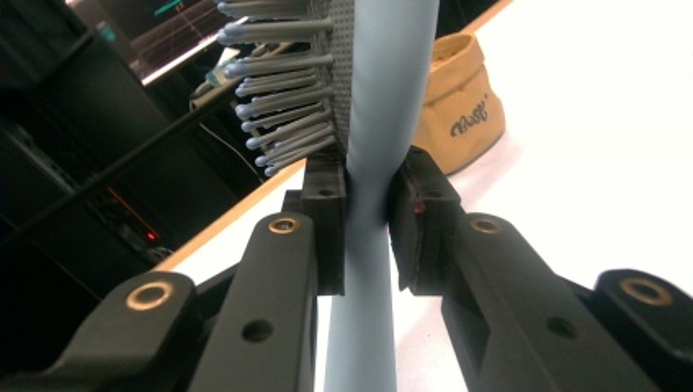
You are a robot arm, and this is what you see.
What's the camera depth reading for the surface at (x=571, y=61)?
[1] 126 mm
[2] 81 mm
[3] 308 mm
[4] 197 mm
3
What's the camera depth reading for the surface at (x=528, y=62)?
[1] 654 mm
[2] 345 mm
2
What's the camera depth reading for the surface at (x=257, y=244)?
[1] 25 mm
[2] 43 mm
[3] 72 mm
3
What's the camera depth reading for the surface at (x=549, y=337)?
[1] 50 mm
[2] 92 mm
1
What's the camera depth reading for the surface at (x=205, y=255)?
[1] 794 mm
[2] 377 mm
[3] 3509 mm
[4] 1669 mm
2
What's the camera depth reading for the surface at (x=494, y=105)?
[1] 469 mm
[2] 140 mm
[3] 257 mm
3
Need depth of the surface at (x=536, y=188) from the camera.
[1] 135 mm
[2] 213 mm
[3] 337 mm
2
